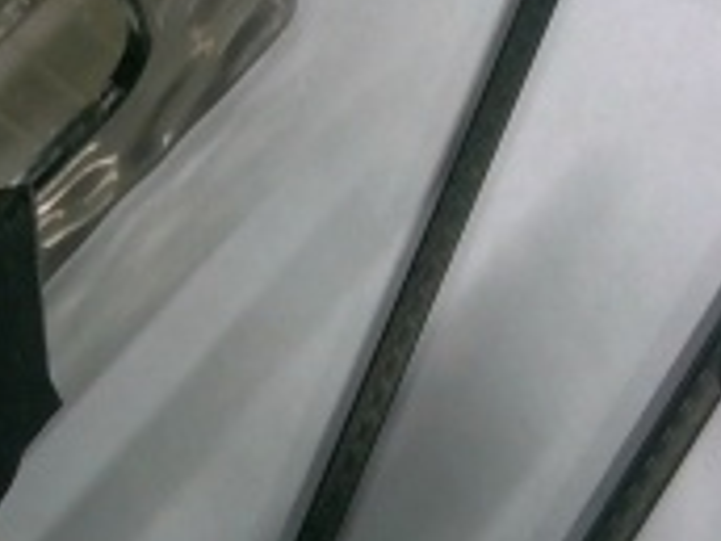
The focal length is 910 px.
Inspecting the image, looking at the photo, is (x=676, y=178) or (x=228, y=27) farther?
(x=676, y=178)

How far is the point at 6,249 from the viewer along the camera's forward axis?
86mm

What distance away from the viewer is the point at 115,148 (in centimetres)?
12.1

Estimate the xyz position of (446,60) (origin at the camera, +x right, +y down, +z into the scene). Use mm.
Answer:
(14, -34, 148)

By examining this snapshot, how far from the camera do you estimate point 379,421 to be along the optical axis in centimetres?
13.4

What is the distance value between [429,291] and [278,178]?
0.096ft

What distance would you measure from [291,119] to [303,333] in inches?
1.35

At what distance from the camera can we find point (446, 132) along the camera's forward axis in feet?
0.478

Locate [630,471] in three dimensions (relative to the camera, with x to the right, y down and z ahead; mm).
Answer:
(39, 29, 135)

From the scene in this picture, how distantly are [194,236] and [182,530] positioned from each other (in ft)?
0.141

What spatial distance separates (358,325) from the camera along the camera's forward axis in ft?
0.454

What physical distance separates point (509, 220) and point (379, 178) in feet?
0.070

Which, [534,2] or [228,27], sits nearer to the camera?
[228,27]

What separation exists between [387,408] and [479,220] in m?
0.033

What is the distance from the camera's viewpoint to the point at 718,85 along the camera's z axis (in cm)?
15.0

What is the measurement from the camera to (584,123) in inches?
5.81

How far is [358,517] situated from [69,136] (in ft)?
0.220

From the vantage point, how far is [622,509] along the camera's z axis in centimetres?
13.3

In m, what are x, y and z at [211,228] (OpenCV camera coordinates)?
(-0.023, -0.007, 0.140)

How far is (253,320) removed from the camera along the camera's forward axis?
0.451ft
